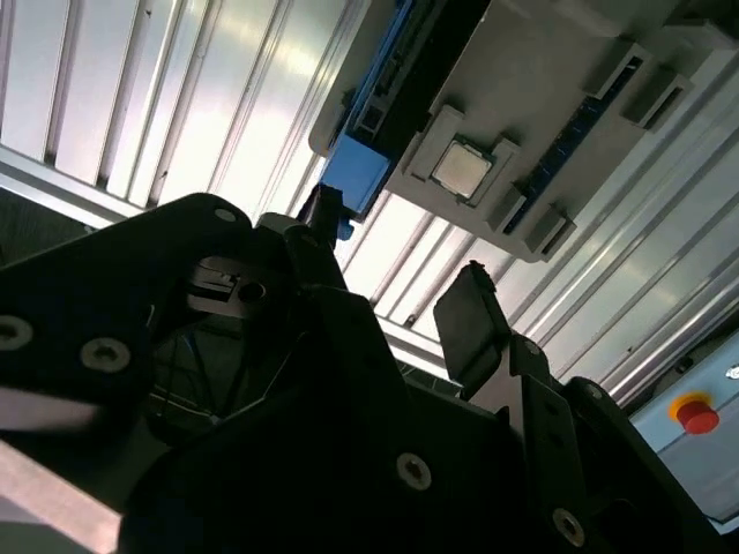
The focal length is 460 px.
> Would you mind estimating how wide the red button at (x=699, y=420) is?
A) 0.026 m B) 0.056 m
A
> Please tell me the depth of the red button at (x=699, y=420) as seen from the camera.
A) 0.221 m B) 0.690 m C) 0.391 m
C
